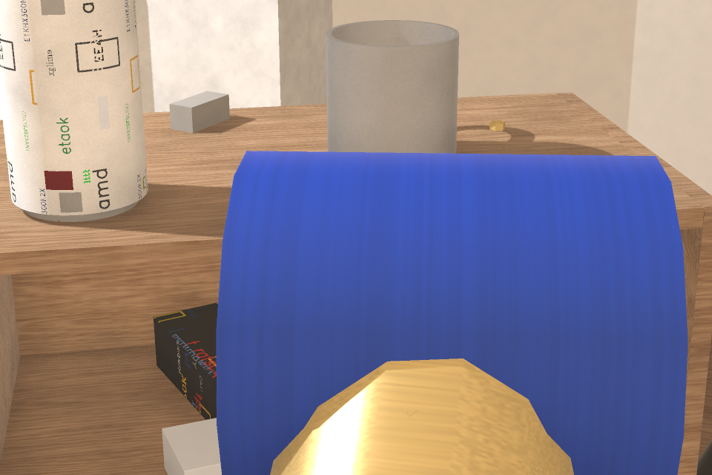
**Question:** Would you say the spot at [538, 250] lies more than 60 cm from where the camera is? Answer yes or no.
**Answer:** No.

**Question:** Estimate the camera's range to the mug near [392, 87].
**Answer:** Approx. 73.7 cm.

**Question:** how far away is the block near [199, 111] from the camera in this shot
**Answer:** Approx. 85.4 cm.

**Question:** What's the 3D distance the nut near [497, 125] to the mug near [392, 87]?
**Answer:** Approx. 13.7 cm.

**Question:** What distance separates the spot at [128, 46] from the camera?
**Answer:** Approx. 67.1 cm.

**Question:** Along the viewing direction, how far away is the nut near [497, 125]?
**Answer:** Approx. 85.0 cm.

**Question:** Work out how far the spot at [476, 138] is from the camera's viewpoint.
**Answer:** Approx. 83.6 cm.

